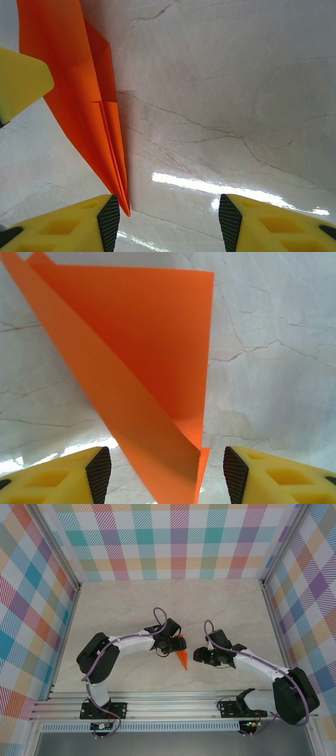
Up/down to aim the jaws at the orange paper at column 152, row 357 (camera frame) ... up
